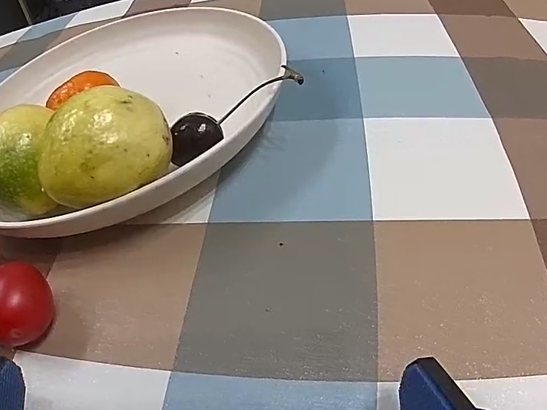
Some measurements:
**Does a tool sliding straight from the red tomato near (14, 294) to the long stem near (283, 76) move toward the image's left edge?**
no

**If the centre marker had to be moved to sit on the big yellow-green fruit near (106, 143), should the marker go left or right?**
left

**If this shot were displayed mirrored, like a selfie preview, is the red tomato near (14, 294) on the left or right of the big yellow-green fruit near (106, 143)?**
right

